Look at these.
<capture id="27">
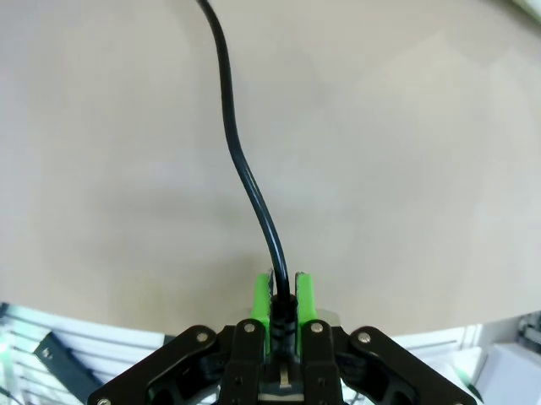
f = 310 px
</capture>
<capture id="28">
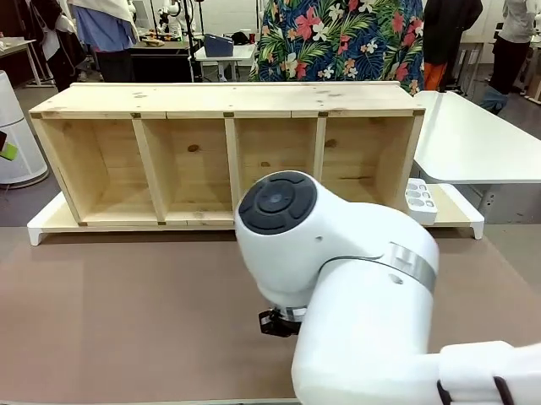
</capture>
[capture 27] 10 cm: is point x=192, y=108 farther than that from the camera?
yes
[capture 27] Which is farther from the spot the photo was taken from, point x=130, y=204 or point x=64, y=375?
point x=64, y=375
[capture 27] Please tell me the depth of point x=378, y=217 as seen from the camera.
24.6 cm
